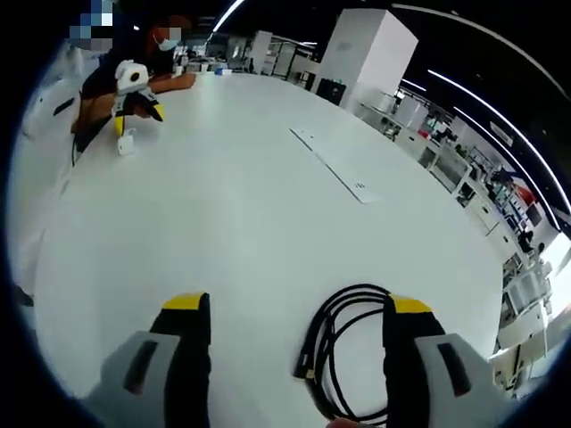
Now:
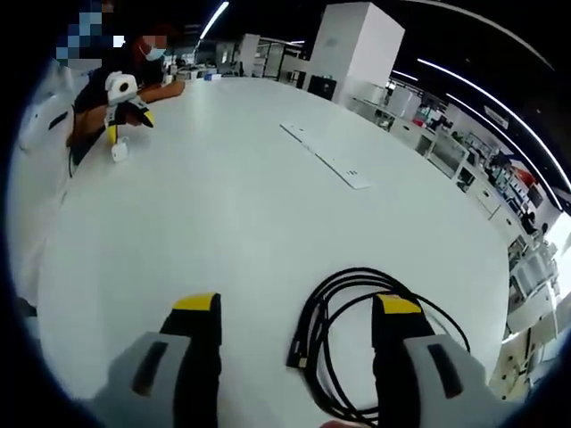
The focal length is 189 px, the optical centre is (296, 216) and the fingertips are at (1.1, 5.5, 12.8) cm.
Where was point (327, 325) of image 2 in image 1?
[333, 339]
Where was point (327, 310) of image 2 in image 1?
[334, 325]
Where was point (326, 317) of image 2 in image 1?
[333, 332]
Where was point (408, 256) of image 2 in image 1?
[410, 274]
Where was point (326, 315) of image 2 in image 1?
[332, 329]
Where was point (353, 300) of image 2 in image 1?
[359, 315]
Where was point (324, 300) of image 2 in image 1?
[331, 316]
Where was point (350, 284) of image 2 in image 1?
[356, 301]
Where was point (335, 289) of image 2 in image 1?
[342, 304]
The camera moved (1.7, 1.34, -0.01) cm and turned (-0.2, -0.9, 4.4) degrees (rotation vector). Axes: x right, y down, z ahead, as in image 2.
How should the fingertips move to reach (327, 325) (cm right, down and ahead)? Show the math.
Same point in image 1: (333, 339)
Lens distortion: too large to triangulate
Estimated depth ≈ 13.3 cm
Right of the camera ≈ 2.5 cm
Down from the camera ≈ 8.8 cm
From the fingertips = (right, down, depth) − fingertips = (2.5, 8.8, 13.3) − (1.1, 5.5, 12.8) = (1.4, 3.3, 0.5) cm
Between the fingers? no
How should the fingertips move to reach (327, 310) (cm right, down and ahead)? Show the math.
Same point in image 1: (334, 325)
Lens distortion: too large to triangulate
Estimated depth ≈ 14.7 cm
Right of the camera ≈ 2.7 cm
Down from the camera ≈ 8.1 cm
From the fingertips = (right, down, depth) − fingertips = (2.7, 8.1, 14.7) − (1.1, 5.5, 12.8) = (1.6, 2.6, 1.9) cm
Between the fingers? no
